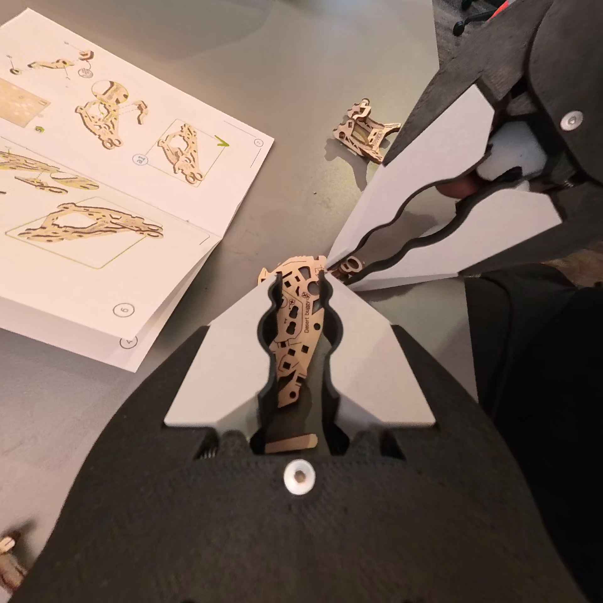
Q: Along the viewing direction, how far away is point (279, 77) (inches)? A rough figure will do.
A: about 8 inches
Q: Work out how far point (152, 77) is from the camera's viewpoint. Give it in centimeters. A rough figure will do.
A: about 17 centimeters
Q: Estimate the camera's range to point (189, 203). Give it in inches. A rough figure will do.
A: about 6 inches
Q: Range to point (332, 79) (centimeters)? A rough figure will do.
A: about 22 centimeters
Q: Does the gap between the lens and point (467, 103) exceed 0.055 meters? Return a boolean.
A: true
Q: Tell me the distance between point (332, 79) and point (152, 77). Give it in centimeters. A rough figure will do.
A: about 14 centimeters
